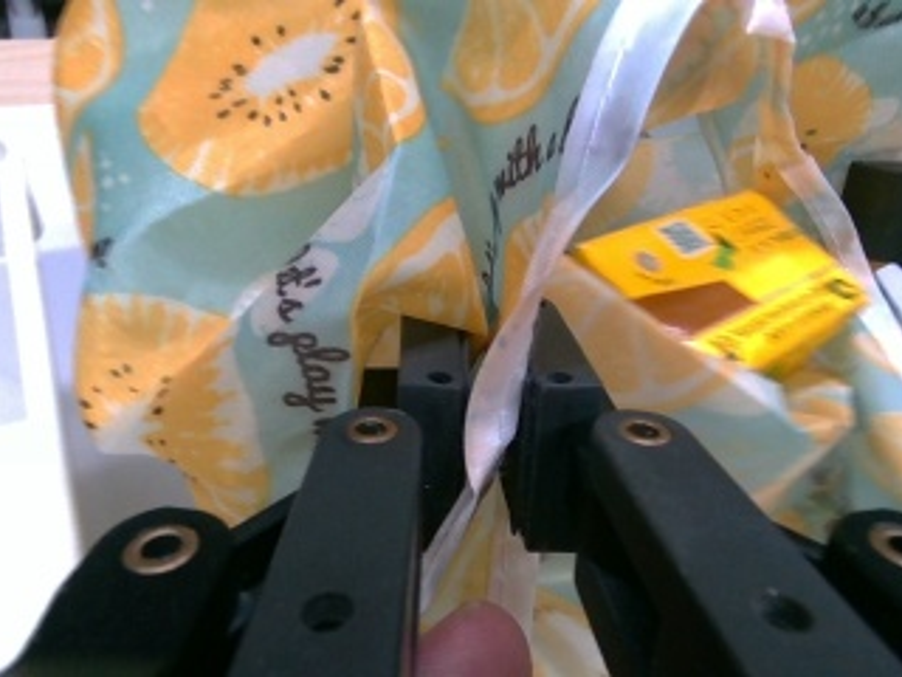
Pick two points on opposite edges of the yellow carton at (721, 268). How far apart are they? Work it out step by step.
Real size ≈ 3.8 cm
Edges: (658, 218), (820, 345)
Size in pixels = √((820 − 658)² + (345 − 218)²) = 206 px
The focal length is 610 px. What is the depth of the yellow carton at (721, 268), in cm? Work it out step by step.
Depth = focal length × real size / size in pixels = 610 × 3.8 / 206 = 11.3 cm
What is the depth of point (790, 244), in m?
0.129
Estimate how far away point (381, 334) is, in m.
0.100
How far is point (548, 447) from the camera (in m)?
0.082
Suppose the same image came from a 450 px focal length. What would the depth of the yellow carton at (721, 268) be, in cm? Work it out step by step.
Depth = focal length × real size / size in pixels = 450 × 3.8 / 206 = 8.3 cm
